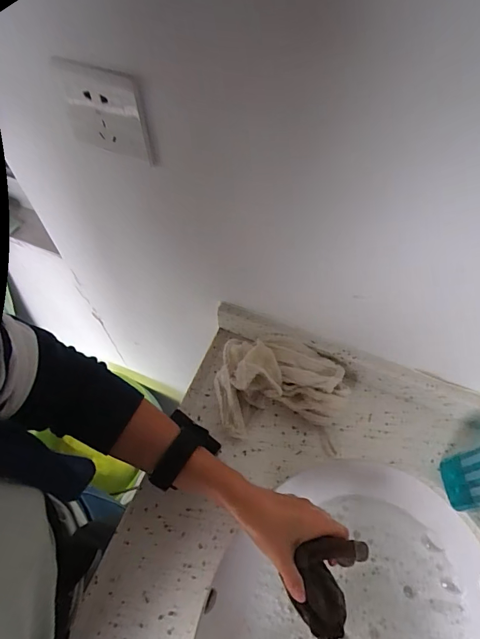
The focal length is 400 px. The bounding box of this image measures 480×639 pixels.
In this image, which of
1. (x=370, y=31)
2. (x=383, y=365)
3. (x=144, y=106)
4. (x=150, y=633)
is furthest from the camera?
(x=383, y=365)

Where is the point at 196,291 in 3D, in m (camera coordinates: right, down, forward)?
(-0.061, -0.040, 0.557)

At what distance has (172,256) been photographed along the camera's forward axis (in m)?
0.517

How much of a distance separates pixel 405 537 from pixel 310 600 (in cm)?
17.7

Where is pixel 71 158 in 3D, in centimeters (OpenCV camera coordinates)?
(-17.9, -17.1, 42.2)

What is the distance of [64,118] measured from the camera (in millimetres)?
374

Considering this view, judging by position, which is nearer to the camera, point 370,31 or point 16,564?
point 370,31

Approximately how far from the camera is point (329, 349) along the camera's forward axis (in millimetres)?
508

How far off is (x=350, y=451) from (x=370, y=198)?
302 millimetres

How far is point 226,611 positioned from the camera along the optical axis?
460 mm

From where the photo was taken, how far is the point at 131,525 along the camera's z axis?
17.48 inches

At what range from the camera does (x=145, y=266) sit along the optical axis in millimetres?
554

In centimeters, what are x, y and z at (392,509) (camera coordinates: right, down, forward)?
(20.2, 25.2, 52.7)

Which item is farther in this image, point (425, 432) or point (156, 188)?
point (425, 432)

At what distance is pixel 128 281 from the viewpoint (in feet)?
2.019

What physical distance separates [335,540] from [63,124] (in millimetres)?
492

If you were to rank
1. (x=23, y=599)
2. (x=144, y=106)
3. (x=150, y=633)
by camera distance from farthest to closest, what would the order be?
1. (x=150, y=633)
2. (x=144, y=106)
3. (x=23, y=599)

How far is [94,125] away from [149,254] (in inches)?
7.48

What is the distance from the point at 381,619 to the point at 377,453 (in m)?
0.196

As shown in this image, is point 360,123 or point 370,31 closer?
point 370,31

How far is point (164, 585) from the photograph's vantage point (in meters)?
0.416

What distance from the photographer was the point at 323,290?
1.568 feet

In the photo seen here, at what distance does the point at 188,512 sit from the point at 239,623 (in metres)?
0.156
